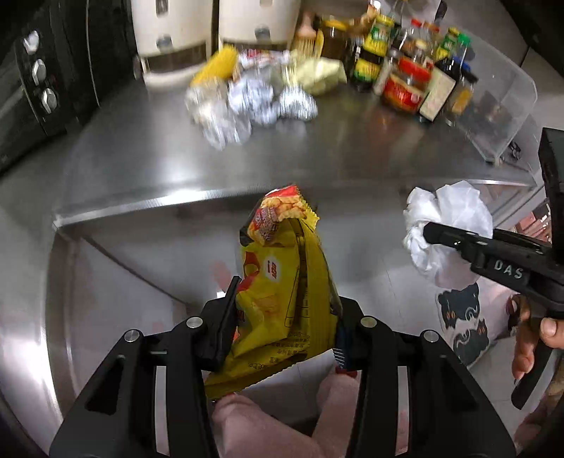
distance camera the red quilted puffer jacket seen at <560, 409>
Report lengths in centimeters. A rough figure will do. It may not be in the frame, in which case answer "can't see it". can't see it
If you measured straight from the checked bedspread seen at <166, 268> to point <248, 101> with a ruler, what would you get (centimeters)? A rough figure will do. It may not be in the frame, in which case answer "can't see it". can't see it
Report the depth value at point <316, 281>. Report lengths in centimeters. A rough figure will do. It's roughly 8 centimetres from the lens.
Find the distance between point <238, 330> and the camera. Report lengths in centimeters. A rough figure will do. Around 8 centimetres.
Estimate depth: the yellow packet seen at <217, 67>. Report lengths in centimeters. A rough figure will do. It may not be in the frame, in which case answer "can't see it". Roughly 26 centimetres from the viewpoint.
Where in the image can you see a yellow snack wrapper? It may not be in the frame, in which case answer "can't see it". <282, 282>
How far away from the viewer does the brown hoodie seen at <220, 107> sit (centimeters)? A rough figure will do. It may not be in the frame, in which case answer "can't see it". can't see it
